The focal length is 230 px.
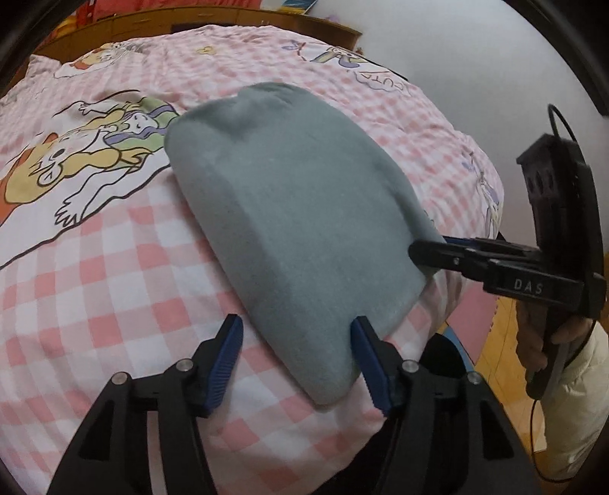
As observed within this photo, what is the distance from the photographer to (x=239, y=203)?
0.120 metres

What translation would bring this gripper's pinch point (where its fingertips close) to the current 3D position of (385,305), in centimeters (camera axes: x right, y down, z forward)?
(5.5, -0.7, 0.3)

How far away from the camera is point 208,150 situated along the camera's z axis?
127 mm

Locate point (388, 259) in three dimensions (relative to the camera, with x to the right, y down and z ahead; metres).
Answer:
(0.062, -0.001, 0.146)

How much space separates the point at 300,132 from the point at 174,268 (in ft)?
0.422

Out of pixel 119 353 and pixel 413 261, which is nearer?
pixel 119 353

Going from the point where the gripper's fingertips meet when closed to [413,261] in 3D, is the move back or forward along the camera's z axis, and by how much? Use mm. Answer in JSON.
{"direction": "forward", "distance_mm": 26}

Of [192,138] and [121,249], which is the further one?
[192,138]

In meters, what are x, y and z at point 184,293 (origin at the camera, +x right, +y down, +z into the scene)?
(-0.055, 0.017, 0.107)

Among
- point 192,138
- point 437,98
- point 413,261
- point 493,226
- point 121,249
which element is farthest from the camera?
point 437,98

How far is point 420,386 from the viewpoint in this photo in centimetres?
6.3

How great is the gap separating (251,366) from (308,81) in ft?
1.502

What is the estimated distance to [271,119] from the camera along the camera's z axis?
0.153 metres

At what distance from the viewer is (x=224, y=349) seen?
0.295 ft

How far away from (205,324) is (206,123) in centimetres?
12.7

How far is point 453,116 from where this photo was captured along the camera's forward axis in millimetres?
1135

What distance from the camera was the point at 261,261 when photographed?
0.377ft

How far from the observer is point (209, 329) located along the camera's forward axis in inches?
4.16

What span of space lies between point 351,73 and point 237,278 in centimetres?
52.3

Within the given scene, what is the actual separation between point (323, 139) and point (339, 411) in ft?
0.605

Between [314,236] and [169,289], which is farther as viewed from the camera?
[314,236]

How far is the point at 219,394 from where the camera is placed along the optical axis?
0.076 m

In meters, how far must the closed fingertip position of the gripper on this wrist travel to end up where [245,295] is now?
0.033

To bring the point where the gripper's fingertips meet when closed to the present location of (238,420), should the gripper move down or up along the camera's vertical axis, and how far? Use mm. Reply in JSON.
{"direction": "down", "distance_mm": 43}

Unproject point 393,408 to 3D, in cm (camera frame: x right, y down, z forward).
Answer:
(3.2, 4.9, 6.1)

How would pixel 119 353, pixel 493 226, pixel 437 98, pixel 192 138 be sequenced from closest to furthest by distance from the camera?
pixel 119 353 < pixel 192 138 < pixel 493 226 < pixel 437 98

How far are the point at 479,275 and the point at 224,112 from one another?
20.3 cm
